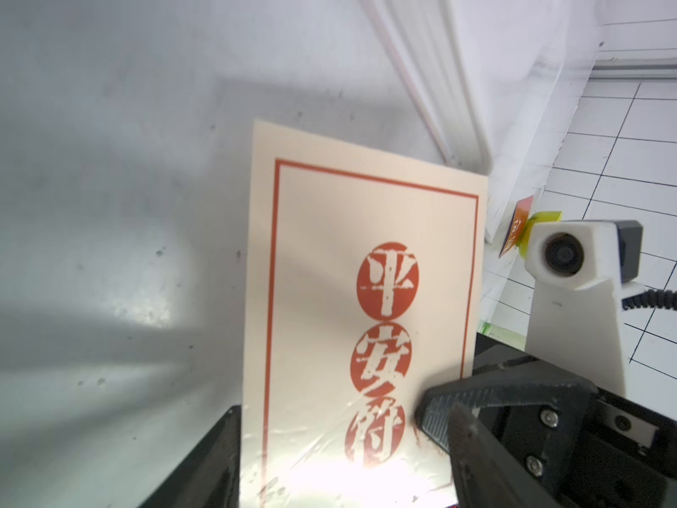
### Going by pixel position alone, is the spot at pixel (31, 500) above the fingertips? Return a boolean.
False.

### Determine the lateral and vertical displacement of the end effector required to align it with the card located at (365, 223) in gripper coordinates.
The gripper should go 1.0 centimeters to the right and 5.4 centimeters up.

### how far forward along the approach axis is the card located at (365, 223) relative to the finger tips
It's 2.7 centimeters.

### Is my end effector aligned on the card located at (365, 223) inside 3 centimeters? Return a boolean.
false

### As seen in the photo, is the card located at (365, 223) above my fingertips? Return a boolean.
True.

